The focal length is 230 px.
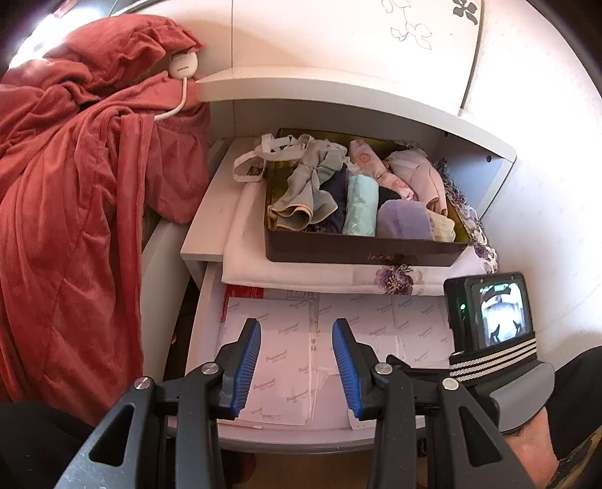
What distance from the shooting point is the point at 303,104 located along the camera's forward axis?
43.4 cm

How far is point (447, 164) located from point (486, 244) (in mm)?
238

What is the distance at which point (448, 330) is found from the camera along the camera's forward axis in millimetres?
352

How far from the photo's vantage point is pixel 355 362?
80 millimetres

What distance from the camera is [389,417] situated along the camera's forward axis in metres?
0.051

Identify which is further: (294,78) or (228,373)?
(294,78)

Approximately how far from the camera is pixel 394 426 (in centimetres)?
4.7

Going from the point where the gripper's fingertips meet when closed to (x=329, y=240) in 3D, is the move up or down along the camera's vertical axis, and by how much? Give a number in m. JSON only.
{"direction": "up", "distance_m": 0.061}

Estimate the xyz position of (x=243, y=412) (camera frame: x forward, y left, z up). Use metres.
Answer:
(0.265, 0.072, -0.206)

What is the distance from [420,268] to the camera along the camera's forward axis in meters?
0.290

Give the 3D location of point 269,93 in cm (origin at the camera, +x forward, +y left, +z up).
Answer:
(23.4, 3.4, 21.8)

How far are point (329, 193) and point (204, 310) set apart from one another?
0.215 metres

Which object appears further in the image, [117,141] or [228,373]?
[117,141]

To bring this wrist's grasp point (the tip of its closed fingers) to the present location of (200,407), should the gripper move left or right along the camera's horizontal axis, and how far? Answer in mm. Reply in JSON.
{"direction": "left", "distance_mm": 29}

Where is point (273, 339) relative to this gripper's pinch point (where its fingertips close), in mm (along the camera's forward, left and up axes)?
(202, 33, -78)

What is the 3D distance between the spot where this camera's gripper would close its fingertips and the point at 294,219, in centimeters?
14.8

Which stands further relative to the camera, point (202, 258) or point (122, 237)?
point (202, 258)

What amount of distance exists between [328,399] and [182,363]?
0.239 metres

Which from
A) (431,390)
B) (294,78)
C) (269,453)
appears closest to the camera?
(431,390)

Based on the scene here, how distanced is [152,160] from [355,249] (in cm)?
26.6

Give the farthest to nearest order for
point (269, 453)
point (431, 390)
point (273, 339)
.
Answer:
point (273, 339) > point (269, 453) > point (431, 390)

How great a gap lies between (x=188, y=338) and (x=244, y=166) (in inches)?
12.58

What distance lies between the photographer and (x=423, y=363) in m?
0.316

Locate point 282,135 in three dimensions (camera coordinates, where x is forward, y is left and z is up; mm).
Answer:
(399, 26, 250)

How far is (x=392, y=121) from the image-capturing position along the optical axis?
446 millimetres

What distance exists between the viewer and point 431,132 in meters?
0.450

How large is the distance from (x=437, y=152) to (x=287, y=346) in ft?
1.951
